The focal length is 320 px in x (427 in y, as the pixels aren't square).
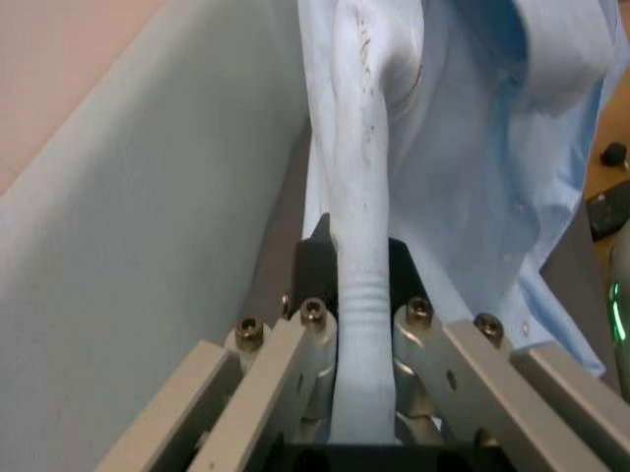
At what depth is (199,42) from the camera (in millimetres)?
638

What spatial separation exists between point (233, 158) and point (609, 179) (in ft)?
3.38

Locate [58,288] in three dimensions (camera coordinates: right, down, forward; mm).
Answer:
(-334, 48, 418)

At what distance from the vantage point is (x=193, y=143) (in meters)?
0.61

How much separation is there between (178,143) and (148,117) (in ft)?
0.20

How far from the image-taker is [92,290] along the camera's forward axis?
17.79 inches

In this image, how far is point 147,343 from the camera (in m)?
0.52

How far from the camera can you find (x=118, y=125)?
19.67 inches

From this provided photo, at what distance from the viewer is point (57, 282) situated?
416 mm

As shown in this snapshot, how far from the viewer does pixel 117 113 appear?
0.50m

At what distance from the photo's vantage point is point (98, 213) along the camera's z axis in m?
0.46

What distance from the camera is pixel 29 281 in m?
0.39

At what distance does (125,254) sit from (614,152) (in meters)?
1.24

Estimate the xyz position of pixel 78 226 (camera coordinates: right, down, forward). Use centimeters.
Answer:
(-32.4, -1.3, 43.9)

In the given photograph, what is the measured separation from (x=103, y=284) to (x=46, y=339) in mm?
83

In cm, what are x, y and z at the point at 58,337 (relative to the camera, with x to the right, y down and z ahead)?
(-33.3, 9.7, 41.7)

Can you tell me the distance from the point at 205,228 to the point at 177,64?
237 millimetres

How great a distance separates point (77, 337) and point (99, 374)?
53 mm
